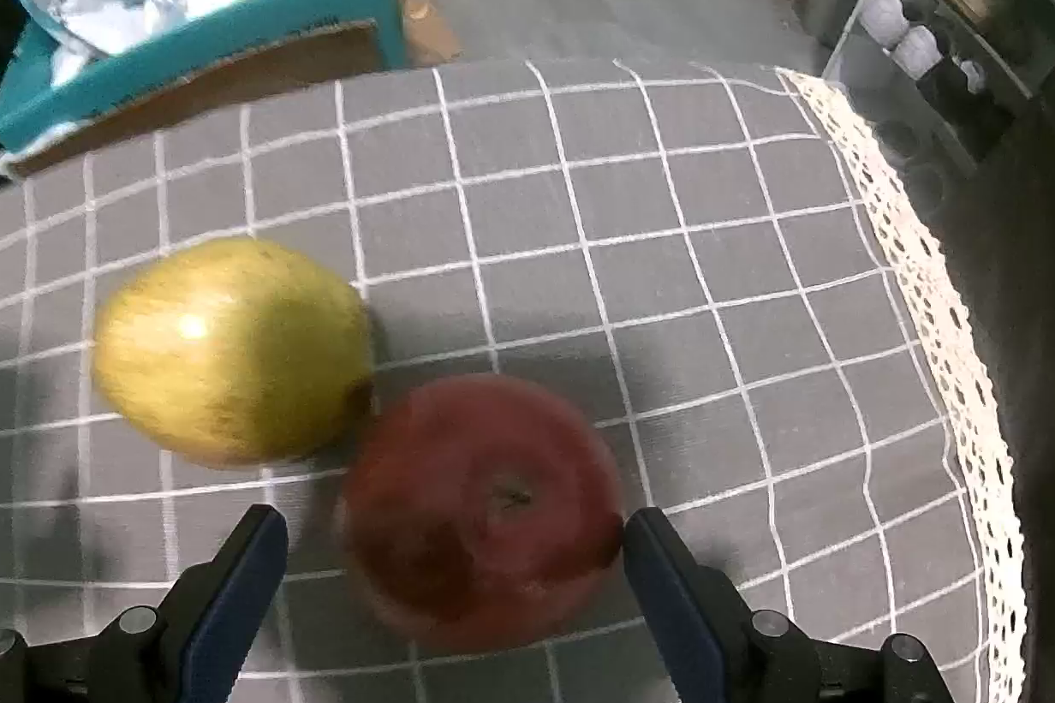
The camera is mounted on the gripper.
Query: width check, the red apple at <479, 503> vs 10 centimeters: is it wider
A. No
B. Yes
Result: A
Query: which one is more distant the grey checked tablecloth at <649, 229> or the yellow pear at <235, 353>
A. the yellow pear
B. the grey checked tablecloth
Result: B
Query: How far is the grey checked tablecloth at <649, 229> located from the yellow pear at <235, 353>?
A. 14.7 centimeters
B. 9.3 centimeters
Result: A
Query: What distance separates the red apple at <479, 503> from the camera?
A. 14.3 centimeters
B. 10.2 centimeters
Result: B
